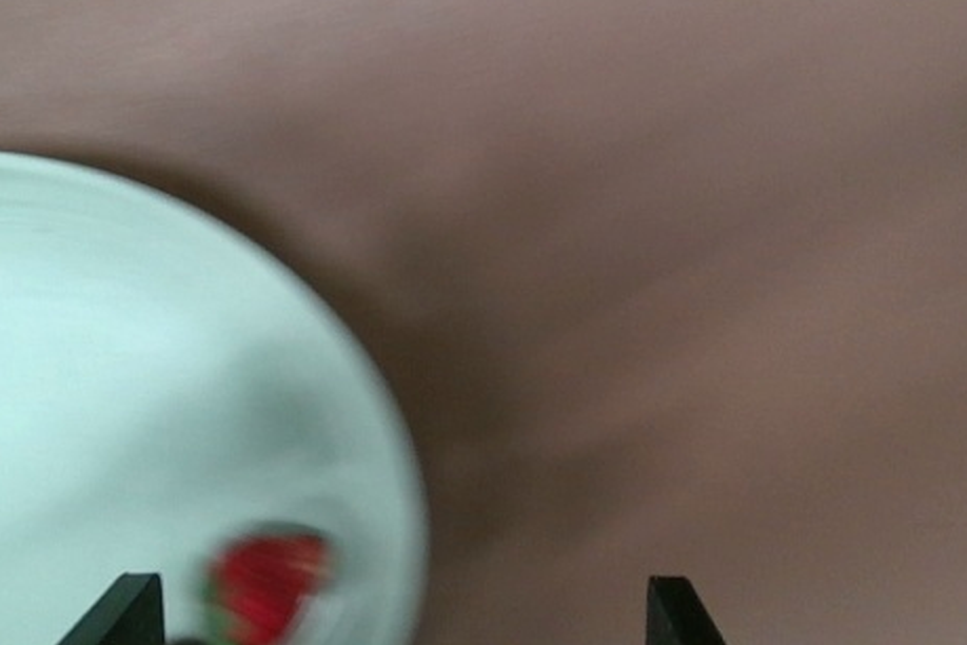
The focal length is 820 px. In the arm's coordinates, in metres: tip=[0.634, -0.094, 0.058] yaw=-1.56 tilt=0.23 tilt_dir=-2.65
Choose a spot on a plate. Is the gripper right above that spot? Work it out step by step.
Plate: pixel (57, 386)
Spot straight below the gripper: (399, 482)
Error right in the picture ≈ -0.085 m
Error up in the picture ≈ 0.025 m
Picture right, in the arm's axes = (cos(yaw), sin(yaw)) = (cos(-1.56), sin(-1.56)) = (0.011, -1.000)
Picture up, in the arm's axes = (-sin(yaw), cos(yaw)) = (1.000, 0.011)
Move = error right * picture right + error up * picture up = -0.085 * (0.011, -1.000) + 0.025 * (1.000, 0.011) = (0.024, 0.085) m
Target = tip + move = (0.634, -0.094) + (0.024, 0.085) = (0.658, -0.009) m
Distance to move = sqrt(0.024^2 + 0.085^2) = 0.088 m
Lined up (within 0.02 m)? 0.088 >= 0.02, so no
